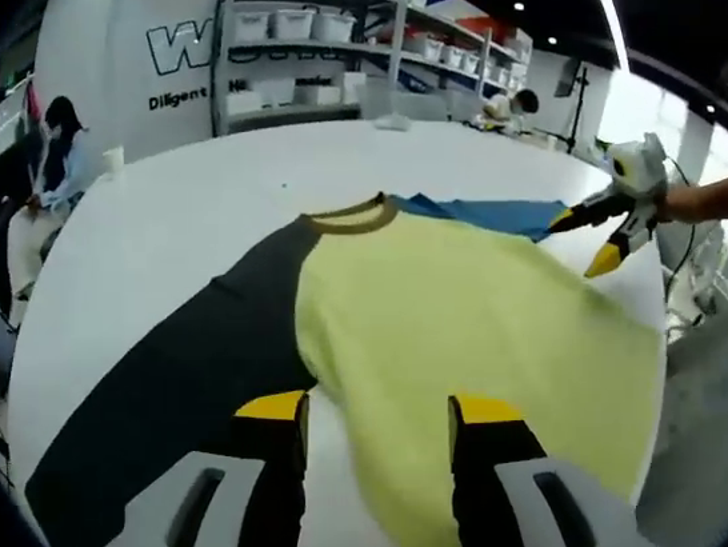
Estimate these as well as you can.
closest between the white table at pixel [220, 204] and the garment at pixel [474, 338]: garment
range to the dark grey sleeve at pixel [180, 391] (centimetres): 15.5
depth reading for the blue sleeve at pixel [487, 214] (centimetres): 40.8
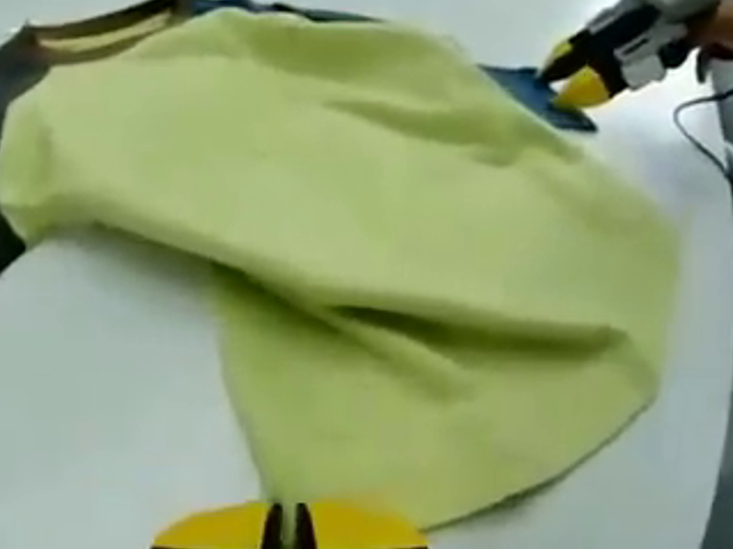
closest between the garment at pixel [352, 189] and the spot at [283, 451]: spot at [283, 451]
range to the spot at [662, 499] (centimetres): 14.4
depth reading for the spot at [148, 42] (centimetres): 28.8
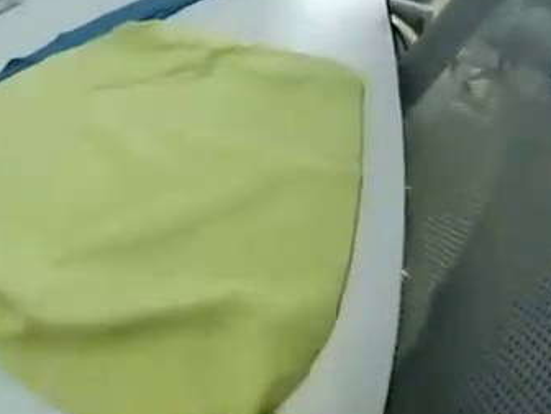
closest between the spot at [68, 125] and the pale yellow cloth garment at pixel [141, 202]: pale yellow cloth garment at pixel [141, 202]
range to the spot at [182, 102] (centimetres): 23.4
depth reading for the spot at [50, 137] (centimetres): 21.3
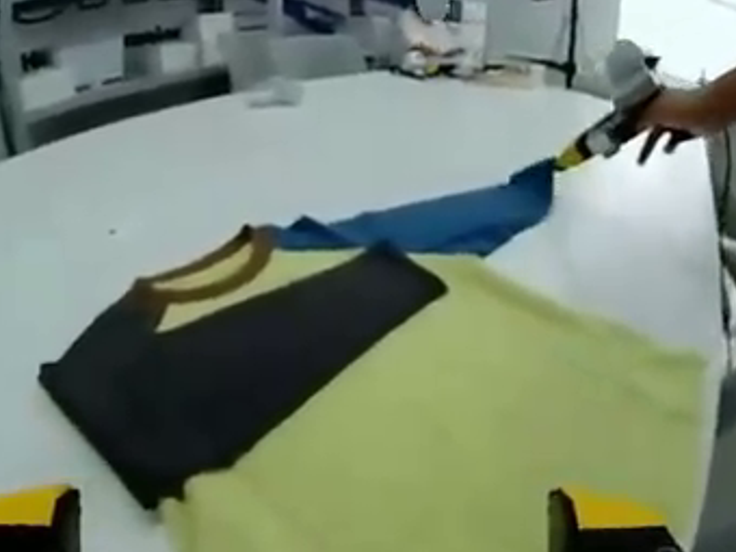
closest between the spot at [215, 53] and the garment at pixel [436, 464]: garment at pixel [436, 464]
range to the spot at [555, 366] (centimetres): 31.2
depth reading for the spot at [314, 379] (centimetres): 29.1
